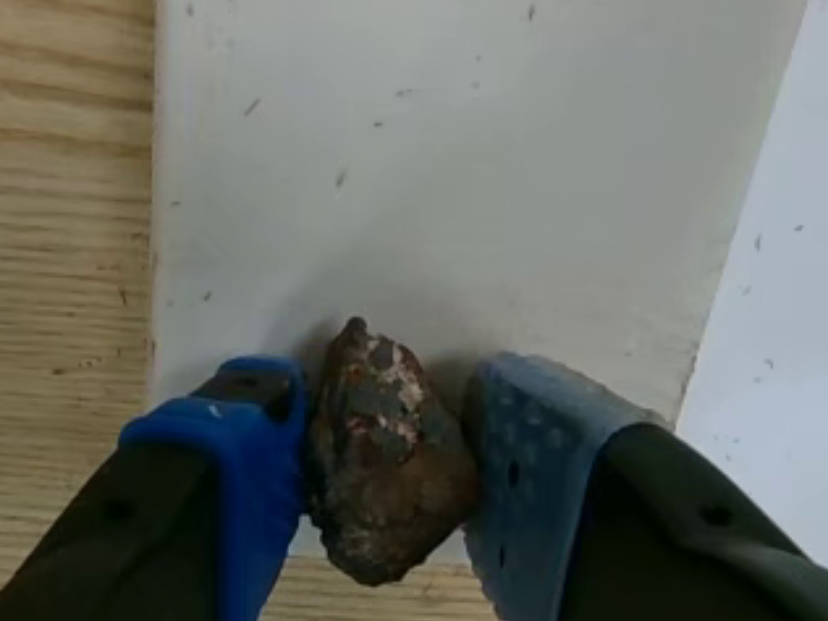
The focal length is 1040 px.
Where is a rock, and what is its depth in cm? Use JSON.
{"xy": [389, 462], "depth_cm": 12.4}
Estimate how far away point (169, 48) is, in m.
0.098
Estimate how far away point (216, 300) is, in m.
0.111
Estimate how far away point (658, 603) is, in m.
0.099
